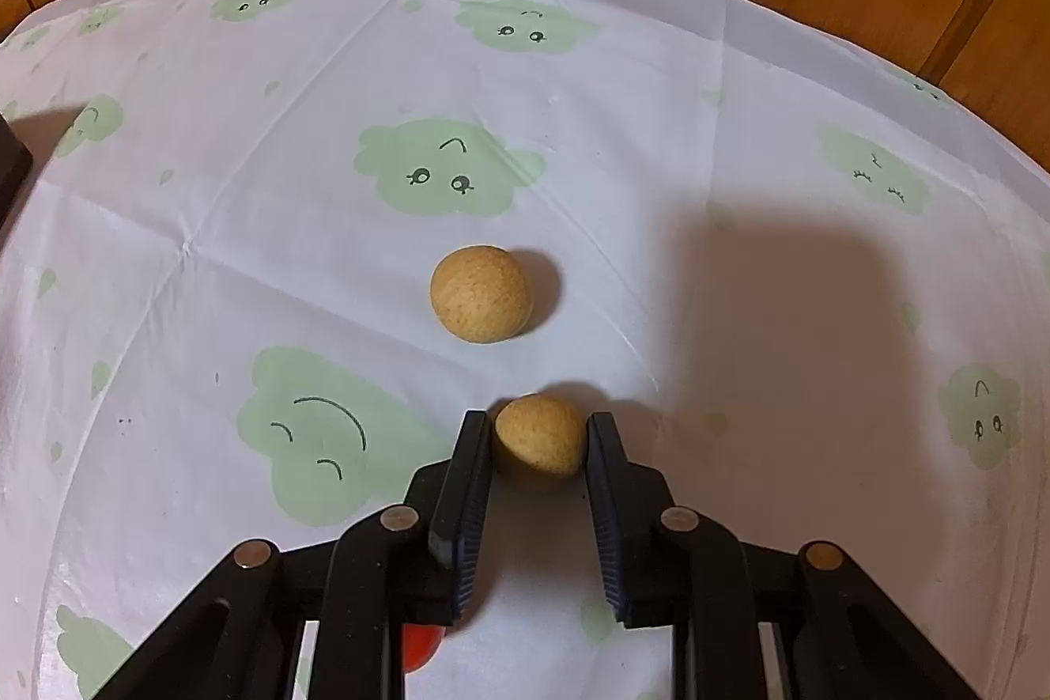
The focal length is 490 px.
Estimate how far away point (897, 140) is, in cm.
19.5
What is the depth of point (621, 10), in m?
0.21
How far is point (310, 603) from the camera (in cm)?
6.2
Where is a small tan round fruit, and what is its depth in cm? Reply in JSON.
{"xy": [479, 292], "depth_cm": 12.1}
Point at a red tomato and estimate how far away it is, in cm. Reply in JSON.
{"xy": [422, 642], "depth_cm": 8.3}
